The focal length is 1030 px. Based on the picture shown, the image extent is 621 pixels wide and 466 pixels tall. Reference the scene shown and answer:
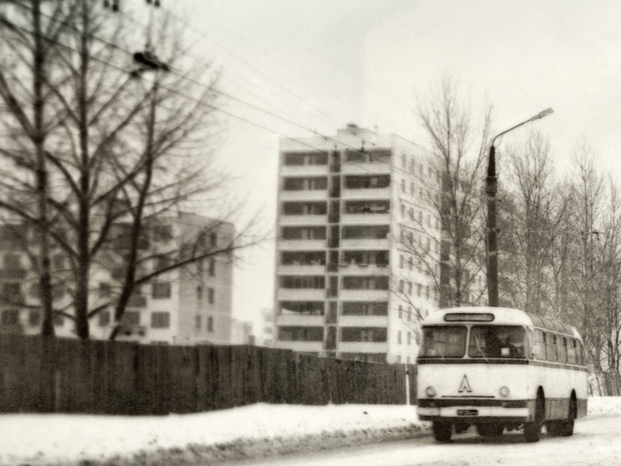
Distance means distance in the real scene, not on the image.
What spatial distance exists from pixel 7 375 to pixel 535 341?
36.9ft

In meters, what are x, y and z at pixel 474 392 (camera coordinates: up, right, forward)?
(-3.21, 3.30, 20.89)

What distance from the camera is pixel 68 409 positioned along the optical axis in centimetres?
1706

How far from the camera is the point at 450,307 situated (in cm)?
3670

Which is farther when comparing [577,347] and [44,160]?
[577,347]

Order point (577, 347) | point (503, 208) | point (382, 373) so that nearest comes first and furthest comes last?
point (577, 347)
point (382, 373)
point (503, 208)

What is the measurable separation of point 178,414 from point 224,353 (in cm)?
267

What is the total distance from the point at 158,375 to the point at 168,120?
220 inches

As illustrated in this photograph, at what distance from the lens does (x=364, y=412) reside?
26.1 metres

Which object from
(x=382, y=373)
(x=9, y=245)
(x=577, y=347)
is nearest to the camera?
(x=9, y=245)

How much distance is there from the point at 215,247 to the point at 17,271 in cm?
522

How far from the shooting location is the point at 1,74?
1846 centimetres

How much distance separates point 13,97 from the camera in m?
18.6

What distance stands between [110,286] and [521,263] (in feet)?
101

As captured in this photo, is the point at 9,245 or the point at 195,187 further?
the point at 195,187

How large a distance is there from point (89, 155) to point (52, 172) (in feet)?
3.59

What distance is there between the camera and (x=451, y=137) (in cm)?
3503

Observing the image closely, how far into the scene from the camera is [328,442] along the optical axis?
64.5ft

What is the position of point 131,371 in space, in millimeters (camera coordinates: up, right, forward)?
(-2565, -3310, 19032)

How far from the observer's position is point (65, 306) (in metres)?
20.0

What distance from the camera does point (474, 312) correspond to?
21558mm

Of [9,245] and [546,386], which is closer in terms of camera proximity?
[9,245]

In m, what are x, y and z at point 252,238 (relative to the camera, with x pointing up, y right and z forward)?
(-0.12, -1.35, 24.12)
